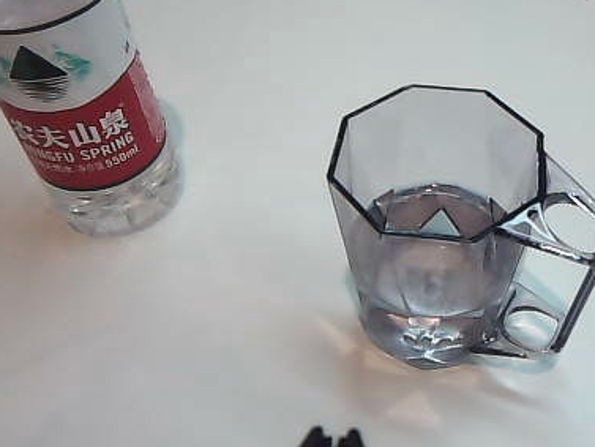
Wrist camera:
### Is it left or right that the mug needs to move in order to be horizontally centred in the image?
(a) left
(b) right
(a) left

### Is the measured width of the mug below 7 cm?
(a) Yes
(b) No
(b) No

